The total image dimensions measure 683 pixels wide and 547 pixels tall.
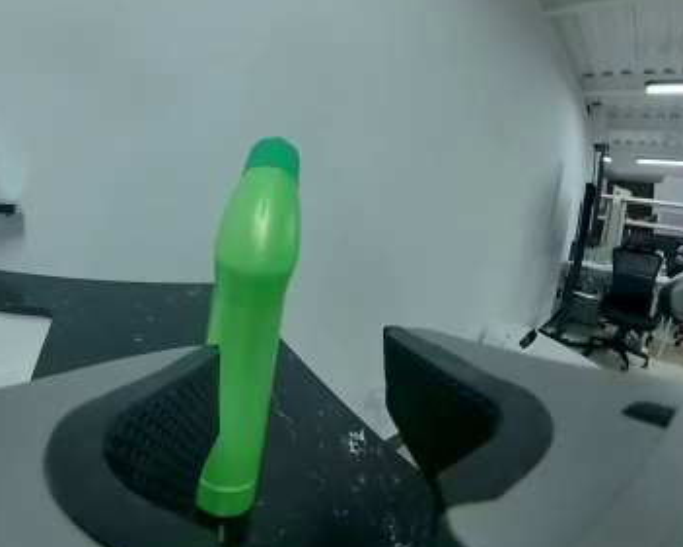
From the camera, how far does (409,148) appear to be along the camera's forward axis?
2.520 ft

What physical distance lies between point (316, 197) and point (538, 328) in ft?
9.536

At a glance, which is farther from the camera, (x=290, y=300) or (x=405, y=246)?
(x=405, y=246)

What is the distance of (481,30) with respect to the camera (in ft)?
2.872

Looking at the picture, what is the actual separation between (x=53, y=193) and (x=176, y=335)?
297mm

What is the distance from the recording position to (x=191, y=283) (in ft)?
1.640

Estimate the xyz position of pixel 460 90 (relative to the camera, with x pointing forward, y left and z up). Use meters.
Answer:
(0.862, -0.434, 0.609)

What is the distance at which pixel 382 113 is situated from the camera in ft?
2.186

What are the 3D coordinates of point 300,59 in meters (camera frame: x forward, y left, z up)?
(0.485, 0.076, 0.429)

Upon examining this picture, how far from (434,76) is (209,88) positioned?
0.699 metres

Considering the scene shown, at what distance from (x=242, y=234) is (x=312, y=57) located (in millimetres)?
568

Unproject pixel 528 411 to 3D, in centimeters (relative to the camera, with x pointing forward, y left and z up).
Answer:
(5.2, -3.5, -2.7)

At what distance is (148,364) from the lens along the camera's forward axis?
0.077 m

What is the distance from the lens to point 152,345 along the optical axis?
303 mm

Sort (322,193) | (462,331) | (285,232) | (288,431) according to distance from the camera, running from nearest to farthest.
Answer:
(285,232) < (288,431) < (322,193) < (462,331)

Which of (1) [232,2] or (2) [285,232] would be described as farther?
(1) [232,2]

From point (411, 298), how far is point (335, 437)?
76.2cm

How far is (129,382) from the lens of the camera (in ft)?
0.218

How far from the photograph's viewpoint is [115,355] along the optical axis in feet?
0.867

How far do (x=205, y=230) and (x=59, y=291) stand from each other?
260 millimetres

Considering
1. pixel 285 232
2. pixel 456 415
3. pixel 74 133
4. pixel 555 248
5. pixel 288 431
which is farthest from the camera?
pixel 555 248

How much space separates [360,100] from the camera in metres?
0.613

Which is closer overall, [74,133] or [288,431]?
[288,431]
